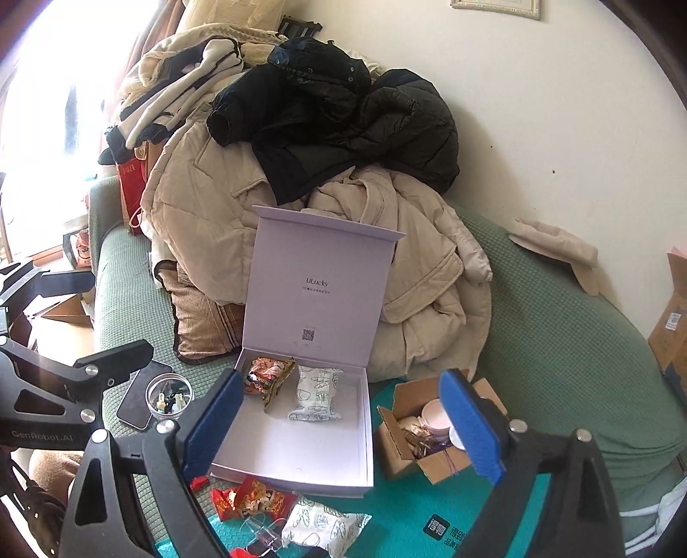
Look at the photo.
Can you tell how far the surface at (161, 140) is from the camera? Report lengths in inches.
Answer: 15.4 in.
How far back from the lens is the surface at (425, 305)? Report lengths in inches.
Answer: 19.3 in.
Could you figure out which of the surface at (347, 169) and the surface at (417, 351) is farther away?
Answer: The surface at (347, 169).
